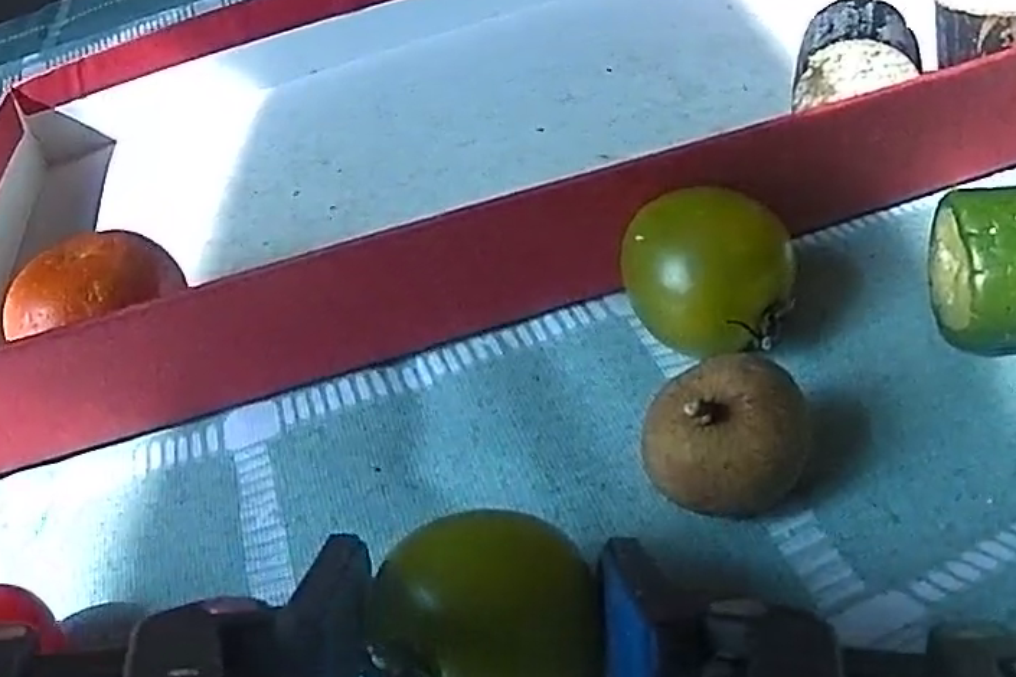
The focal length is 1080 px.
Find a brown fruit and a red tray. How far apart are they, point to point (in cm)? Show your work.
Brown fruit: at (725, 434), depth: about 17.0 cm
Red tray: at (500, 264), depth: about 22.9 cm
Difference in the image plane: about 4.6 cm
Depth difference = 22.9 - 17.0 = 5.9 cm
Total distance = sqrt(difference in the image plane^2 + depth difference^2) = sqrt(4.6^2 + 5.9^2) = 7.5 cm
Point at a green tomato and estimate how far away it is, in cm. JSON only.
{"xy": [483, 625], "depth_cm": 13.3}
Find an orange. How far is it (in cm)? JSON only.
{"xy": [91, 287], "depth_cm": 22.9}
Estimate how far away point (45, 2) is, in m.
1.182
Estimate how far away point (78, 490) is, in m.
0.224
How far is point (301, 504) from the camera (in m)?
0.207
